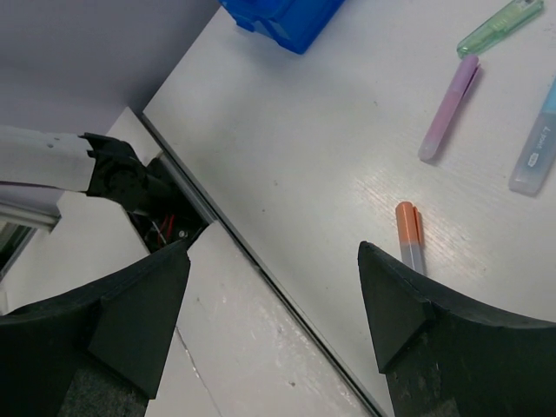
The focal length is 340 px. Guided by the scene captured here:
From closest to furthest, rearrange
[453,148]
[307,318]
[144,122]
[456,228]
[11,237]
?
[456,228] → [453,148] → [307,318] → [144,122] → [11,237]

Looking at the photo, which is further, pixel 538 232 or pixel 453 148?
pixel 453 148

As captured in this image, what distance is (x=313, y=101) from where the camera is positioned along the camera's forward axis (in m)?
0.46

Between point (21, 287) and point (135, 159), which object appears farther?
point (21, 287)

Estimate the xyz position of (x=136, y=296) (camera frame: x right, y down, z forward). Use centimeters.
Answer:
(-4.3, 2.6, 9.8)

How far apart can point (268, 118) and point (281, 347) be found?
31.1cm

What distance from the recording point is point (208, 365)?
0.42m

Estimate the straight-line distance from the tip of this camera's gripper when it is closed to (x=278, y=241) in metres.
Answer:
0.28

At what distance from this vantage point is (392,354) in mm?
101

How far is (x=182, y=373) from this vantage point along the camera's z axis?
1.434 feet

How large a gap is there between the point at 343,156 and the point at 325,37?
199 millimetres

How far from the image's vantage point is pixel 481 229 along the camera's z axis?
312 millimetres

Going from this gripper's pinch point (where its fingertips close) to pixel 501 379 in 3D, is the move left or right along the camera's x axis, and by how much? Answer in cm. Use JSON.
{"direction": "right", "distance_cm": 4.1}

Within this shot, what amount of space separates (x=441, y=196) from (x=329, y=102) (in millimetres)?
195

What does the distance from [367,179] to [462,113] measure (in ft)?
0.39

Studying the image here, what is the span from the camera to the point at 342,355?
0.34 meters

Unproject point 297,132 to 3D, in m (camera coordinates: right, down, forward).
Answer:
(0.016, -0.100, 0.462)

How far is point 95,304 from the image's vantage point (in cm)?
8.0

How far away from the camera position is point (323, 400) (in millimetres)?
333

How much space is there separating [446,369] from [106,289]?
3.30 inches

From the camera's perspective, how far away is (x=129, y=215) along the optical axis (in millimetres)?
599

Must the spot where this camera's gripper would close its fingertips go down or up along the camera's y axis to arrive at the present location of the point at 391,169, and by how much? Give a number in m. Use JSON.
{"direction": "up", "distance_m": 0.059}

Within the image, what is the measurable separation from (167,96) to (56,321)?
0.67 m

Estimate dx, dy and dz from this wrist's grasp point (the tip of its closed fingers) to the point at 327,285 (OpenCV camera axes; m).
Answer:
(0.051, 0.068, 0.225)

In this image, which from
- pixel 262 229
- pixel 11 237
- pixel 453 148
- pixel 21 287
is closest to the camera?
pixel 453 148

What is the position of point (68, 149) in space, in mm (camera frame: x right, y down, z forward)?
(-252, -65, 392)
